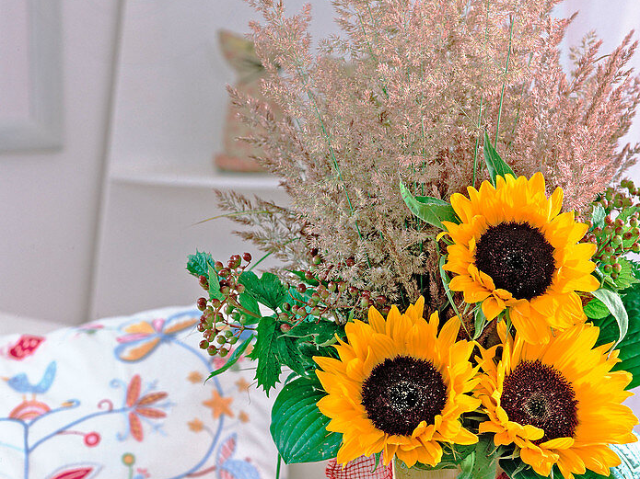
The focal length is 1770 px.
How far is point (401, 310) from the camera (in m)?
1.524
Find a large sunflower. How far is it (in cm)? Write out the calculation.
Location: (521, 255)
Endpoints: (471, 186), (570, 324)
Apparent size = sqrt((570 - 471)^2 + (324 - 186)^2) = 170 px
True size: about 13.8 cm
Depth = focal length * true size / apparent size = 1770 * 13.8 / 170 = 143.7 cm
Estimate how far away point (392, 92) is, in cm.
144.8
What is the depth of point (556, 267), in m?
1.440
